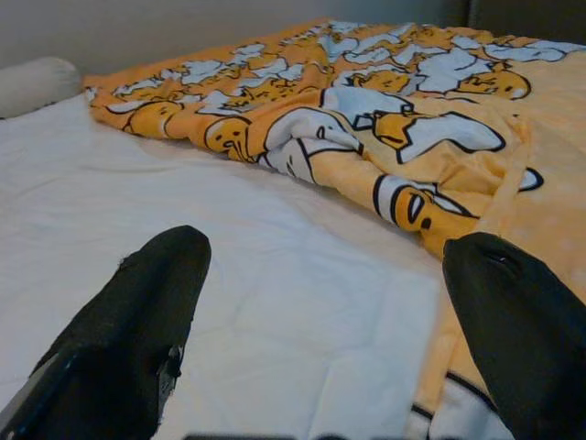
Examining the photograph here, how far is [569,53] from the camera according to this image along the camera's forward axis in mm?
676

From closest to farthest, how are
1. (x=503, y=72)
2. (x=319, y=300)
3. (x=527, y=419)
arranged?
(x=527, y=419), (x=319, y=300), (x=503, y=72)

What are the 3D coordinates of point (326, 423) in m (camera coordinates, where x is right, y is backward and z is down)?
(0.021, -0.266, 0.145)

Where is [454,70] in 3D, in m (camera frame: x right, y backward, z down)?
(0.295, -0.693, -0.282)

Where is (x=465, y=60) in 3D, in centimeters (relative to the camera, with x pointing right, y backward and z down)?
(33.1, -72.7, -31.6)

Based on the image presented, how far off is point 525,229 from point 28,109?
1.172m

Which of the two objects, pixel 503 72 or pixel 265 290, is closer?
pixel 265 290

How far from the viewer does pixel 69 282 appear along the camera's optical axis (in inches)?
16.10

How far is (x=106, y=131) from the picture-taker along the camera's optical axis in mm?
773

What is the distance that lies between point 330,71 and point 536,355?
2.749ft

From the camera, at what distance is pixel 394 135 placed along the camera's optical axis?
476 millimetres

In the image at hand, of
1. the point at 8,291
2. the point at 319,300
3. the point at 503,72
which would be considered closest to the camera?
the point at 319,300

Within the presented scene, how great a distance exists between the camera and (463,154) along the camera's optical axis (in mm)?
411

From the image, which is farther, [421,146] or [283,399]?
[421,146]

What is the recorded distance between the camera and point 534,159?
37.0cm

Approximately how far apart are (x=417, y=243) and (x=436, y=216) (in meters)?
0.042

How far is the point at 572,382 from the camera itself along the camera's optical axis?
6.1 cm

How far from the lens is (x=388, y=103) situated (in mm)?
542

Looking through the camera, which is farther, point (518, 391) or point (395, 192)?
point (395, 192)

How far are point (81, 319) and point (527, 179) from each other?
14.70 inches

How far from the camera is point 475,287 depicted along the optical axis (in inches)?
3.34

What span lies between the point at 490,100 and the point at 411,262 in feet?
1.176

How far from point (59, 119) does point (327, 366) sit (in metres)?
0.918
